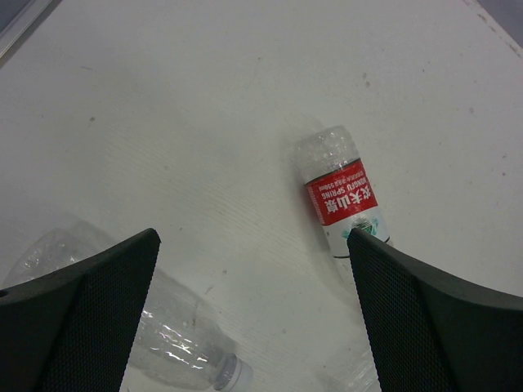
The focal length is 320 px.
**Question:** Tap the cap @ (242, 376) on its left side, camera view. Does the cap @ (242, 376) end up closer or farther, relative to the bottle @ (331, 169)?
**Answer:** Closer

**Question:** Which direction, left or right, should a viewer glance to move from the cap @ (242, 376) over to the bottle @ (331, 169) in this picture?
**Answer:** Right

